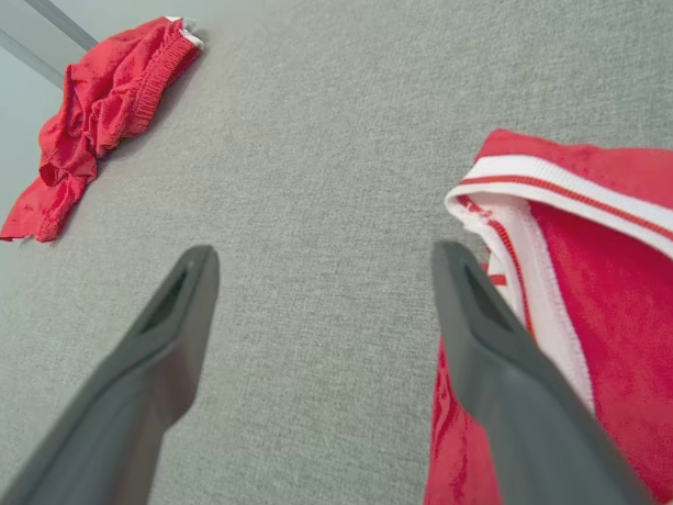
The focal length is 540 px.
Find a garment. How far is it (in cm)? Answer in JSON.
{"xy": [136, 62], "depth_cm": 44.7}
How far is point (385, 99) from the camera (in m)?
0.28
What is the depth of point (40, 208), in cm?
48.8
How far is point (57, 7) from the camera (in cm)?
107.7
